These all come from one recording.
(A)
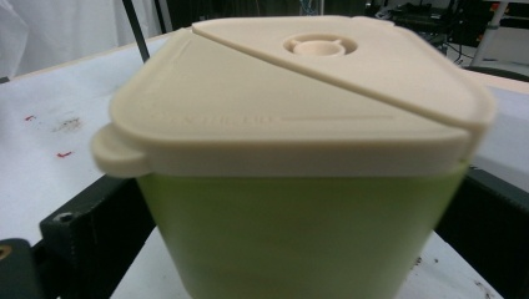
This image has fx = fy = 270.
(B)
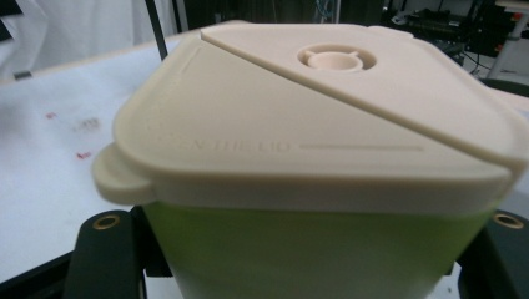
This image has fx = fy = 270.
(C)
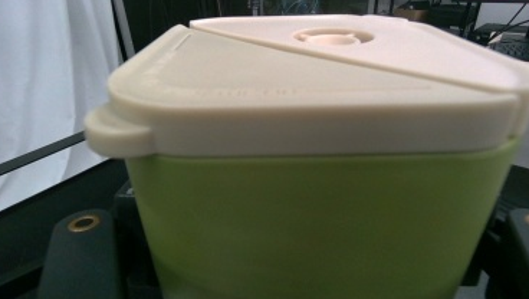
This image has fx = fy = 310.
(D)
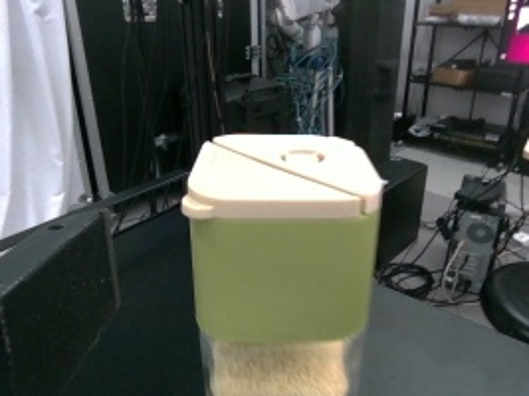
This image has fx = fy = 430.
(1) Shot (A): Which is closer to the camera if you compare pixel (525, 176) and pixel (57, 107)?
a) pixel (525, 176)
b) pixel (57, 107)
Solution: a
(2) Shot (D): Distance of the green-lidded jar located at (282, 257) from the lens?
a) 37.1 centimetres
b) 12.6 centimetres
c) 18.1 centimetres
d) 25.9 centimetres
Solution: b
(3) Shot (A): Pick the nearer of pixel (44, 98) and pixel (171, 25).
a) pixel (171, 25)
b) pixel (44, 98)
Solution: b
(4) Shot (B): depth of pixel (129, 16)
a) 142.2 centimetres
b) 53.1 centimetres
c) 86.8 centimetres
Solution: a
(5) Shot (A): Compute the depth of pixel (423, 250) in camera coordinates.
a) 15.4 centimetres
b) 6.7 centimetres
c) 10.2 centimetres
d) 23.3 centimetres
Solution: a
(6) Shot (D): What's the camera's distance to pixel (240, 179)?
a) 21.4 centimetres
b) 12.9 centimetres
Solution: b
